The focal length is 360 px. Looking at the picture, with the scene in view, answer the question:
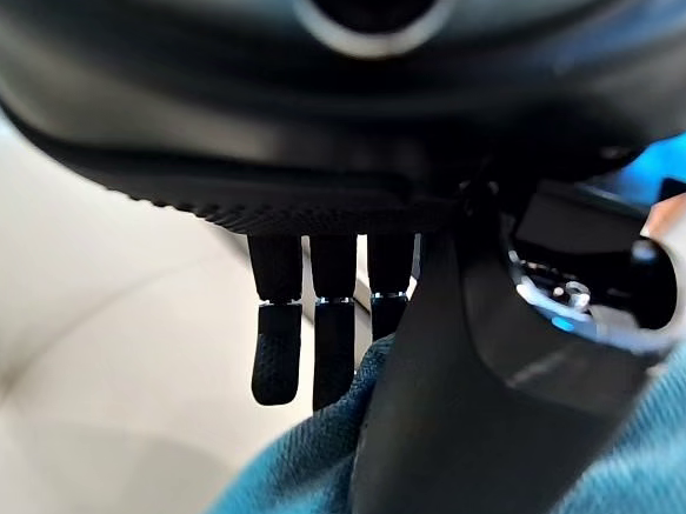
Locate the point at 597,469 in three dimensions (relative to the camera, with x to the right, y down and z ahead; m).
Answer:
(0.066, 0.055, 0.086)

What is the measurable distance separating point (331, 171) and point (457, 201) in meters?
0.023

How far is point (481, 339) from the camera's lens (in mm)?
59

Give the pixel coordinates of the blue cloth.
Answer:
(632, 469)

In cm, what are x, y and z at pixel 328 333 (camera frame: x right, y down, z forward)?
(-0.6, 3.3, 15.2)

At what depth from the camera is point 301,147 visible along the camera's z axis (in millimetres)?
58

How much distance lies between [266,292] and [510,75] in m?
0.118

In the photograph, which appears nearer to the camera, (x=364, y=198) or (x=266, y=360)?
(x=364, y=198)

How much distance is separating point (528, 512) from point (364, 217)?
0.071 metres

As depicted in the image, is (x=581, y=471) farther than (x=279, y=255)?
No

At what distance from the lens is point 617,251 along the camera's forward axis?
59 millimetres

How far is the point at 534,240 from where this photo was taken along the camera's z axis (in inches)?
2.32

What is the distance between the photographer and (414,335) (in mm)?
77

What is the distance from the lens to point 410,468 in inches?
3.10

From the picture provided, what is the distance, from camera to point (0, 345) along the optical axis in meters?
0.273

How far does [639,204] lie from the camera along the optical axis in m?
0.056

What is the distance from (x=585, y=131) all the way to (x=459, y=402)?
0.051 meters

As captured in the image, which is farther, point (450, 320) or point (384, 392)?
point (384, 392)
